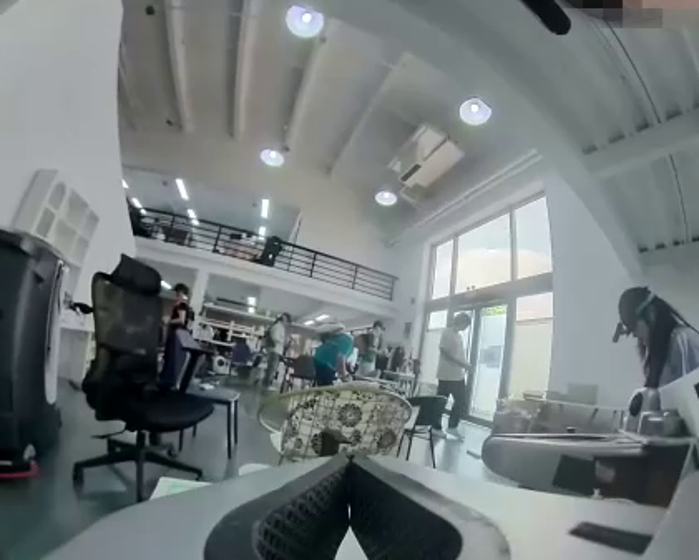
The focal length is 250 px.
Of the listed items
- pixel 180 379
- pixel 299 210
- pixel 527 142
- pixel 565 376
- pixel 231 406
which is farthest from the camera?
pixel 299 210

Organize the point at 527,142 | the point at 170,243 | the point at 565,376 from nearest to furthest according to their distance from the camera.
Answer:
the point at 565,376
the point at 527,142
the point at 170,243

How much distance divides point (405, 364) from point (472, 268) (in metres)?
2.584

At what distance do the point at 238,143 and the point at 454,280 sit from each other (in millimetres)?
5964

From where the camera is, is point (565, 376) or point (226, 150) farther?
point (226, 150)

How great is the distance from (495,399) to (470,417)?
2.179 ft

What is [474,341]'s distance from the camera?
15.072ft

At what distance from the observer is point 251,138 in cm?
560.3

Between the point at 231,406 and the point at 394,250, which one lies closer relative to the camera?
the point at 231,406

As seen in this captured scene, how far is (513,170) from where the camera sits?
414.1cm

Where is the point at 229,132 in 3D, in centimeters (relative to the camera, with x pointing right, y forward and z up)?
(-276.8, 542.8, 361.3)

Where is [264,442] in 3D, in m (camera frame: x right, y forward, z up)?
(-0.715, 1.724, -1.324)

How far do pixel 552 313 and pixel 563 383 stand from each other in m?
1.222

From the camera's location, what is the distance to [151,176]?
5009mm

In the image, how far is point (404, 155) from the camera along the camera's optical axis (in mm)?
5091

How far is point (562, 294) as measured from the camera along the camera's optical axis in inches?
116.77

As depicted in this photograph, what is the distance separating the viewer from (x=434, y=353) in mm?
5366

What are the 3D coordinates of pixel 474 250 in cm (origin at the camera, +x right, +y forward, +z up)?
(275.4, 534.2, 73.5)

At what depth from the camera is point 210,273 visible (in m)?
5.258

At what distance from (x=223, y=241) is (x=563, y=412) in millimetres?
6942

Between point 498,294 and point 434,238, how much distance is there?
2.376 meters

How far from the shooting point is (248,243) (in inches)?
232.41

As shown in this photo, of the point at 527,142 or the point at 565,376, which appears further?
the point at 527,142
